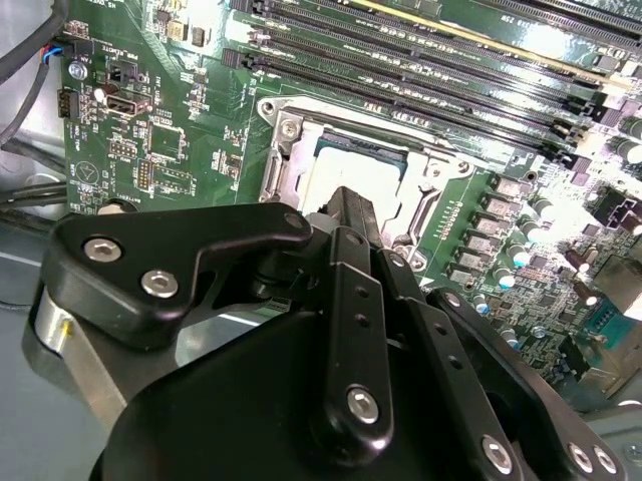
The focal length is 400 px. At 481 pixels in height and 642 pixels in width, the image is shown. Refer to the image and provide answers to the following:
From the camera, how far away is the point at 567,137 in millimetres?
164

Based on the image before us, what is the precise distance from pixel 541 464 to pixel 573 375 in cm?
16.6

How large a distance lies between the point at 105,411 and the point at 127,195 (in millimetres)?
164

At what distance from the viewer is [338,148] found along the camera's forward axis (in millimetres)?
181

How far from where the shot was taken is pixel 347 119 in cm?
17.9

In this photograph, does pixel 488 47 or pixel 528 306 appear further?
pixel 528 306

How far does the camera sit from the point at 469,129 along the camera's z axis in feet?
0.579

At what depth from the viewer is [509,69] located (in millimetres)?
163

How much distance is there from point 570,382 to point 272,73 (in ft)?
0.794

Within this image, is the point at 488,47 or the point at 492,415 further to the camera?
the point at 488,47

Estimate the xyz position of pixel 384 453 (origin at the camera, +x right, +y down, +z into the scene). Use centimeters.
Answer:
(1.1, 3.6, 6.6)

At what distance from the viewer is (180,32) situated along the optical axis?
6.63 inches

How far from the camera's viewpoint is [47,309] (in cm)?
7.4

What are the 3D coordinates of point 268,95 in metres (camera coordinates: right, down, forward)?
(-0.023, -0.064, 0.179)

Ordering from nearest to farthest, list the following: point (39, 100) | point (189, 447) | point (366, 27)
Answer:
point (189, 447) → point (366, 27) → point (39, 100)

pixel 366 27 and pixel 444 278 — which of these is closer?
pixel 366 27

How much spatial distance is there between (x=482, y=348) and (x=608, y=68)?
13.6cm

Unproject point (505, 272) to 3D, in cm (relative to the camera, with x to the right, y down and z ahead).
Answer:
(9.7, 1.8, 20.6)

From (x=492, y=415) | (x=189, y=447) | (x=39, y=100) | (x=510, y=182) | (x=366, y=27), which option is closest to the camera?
(x=189, y=447)

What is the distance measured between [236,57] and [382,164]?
77 mm

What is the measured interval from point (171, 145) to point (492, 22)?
15.2 cm

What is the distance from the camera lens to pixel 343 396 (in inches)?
2.52

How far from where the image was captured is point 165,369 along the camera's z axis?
0.237 feet
